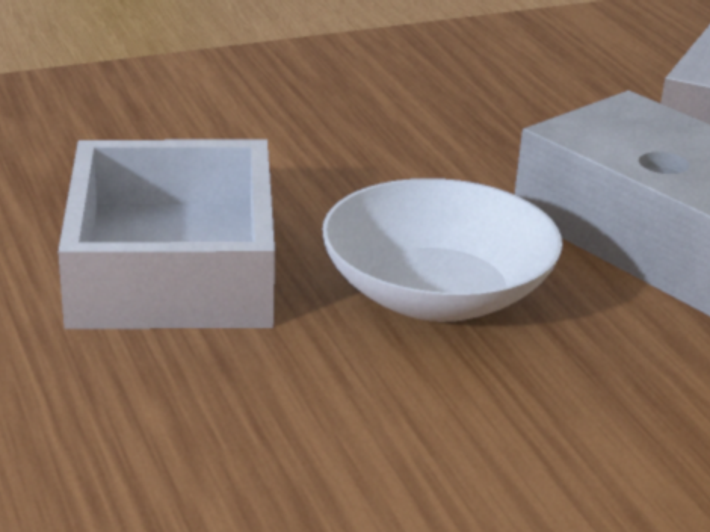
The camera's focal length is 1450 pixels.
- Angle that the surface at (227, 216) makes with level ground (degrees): 0 deg
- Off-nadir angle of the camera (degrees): 60 deg
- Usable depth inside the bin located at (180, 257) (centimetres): 2.5 cm
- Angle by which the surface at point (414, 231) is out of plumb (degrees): 49 deg
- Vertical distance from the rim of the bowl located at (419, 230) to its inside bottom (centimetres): 2.0 cm
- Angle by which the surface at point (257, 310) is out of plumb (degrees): 0 deg
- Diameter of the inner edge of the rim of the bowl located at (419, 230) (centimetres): 8.2 cm
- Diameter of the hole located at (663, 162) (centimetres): 1.9 cm
